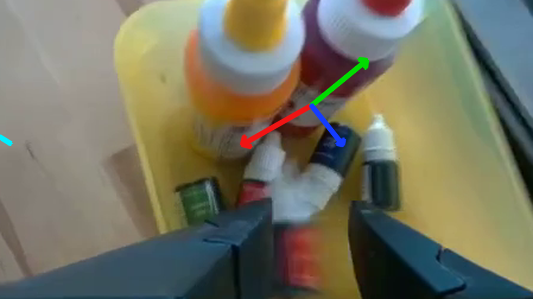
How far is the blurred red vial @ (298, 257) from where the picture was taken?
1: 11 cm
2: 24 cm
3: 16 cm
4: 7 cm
3: 16 cm
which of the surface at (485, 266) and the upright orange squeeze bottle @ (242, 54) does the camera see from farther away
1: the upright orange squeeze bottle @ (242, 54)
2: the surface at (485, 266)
2: the surface at (485, 266)
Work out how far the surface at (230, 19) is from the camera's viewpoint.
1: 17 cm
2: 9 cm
2: 9 cm
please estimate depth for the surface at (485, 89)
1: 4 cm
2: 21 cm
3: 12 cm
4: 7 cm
2: 21 cm
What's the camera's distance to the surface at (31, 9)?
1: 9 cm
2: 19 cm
2: 19 cm
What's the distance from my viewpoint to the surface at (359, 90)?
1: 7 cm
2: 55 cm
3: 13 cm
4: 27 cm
3: 13 cm
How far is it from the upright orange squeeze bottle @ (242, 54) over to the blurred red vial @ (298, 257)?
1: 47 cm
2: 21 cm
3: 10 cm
3: 10 cm
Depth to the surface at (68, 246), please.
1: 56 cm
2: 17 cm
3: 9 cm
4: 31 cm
2: 17 cm
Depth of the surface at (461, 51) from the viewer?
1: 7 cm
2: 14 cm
2: 14 cm
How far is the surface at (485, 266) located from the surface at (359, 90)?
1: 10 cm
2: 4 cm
1: 10 cm
